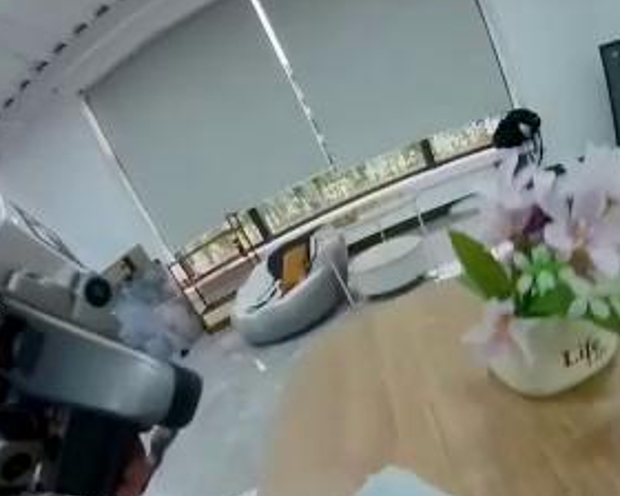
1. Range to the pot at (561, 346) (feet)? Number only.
0.7
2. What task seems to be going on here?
No clear task can be made out from this one view of the table and room.
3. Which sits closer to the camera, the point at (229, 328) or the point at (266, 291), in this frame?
point at (266, 291)
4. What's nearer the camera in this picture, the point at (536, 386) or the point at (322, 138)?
point at (536, 386)
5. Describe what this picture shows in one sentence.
A tilted view of a bright room shows a wooden table with pale pink flowers in a white pot, a grey rounded seat by a large window with blinds mostly lowered, and some blurry equipment at the left edge.
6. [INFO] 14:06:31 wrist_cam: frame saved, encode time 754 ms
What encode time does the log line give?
754 ms
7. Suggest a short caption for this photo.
Potted flowers on a wooden table
